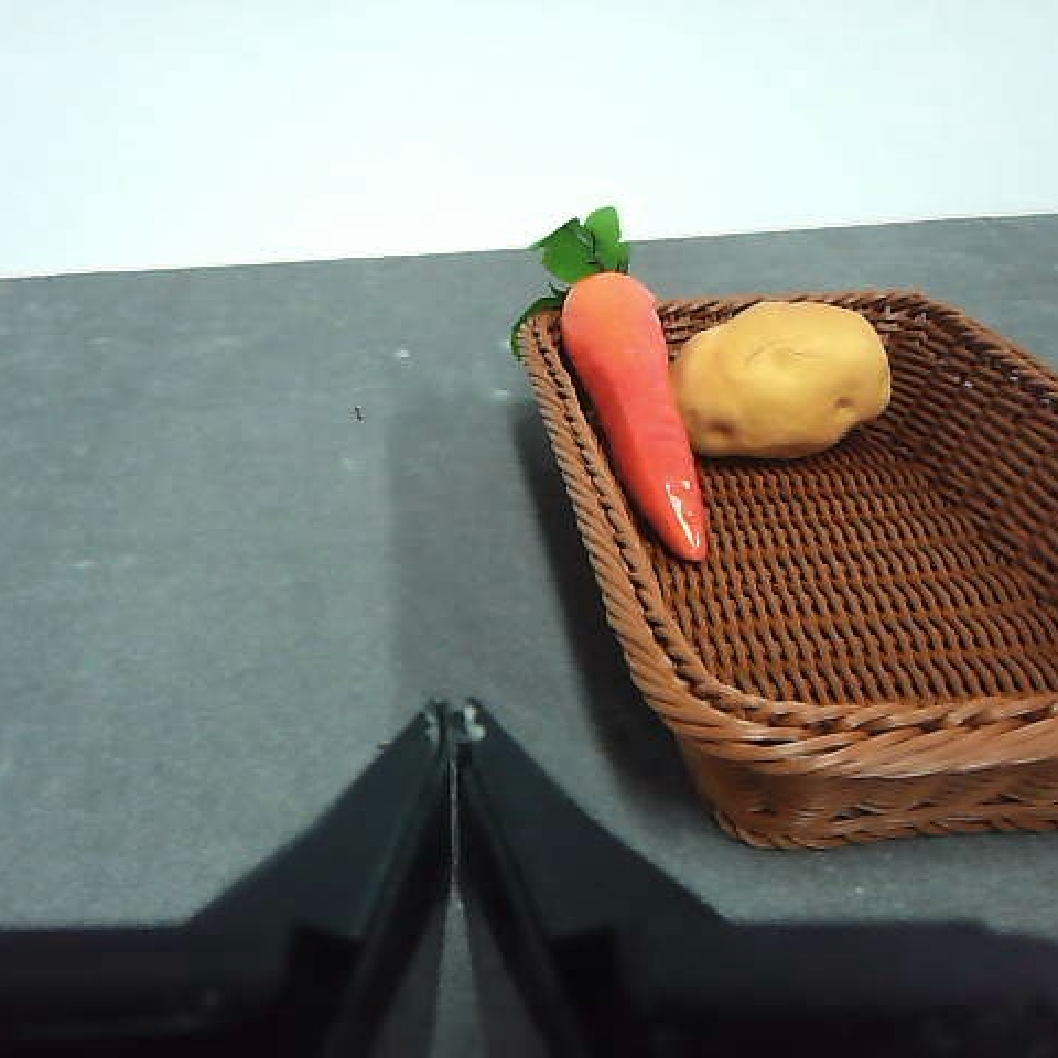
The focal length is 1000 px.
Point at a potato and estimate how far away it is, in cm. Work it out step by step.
Pixel: (785, 375)
Edge pixels: (673, 380), (889, 380)
Size in pixels = 889 - 673 = 216 px
Real size ≈ 8.6 cm
Distance = focal length · real size / size in pixels = 1000 · 8.6 / 216 = 39.8 cm
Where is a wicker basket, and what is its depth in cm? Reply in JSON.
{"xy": [900, 651], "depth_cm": 32.3}
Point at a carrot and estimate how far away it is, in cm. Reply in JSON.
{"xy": [609, 325], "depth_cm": 40.9}
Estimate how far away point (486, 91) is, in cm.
68.7
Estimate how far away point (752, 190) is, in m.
0.750
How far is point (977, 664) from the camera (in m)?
0.314
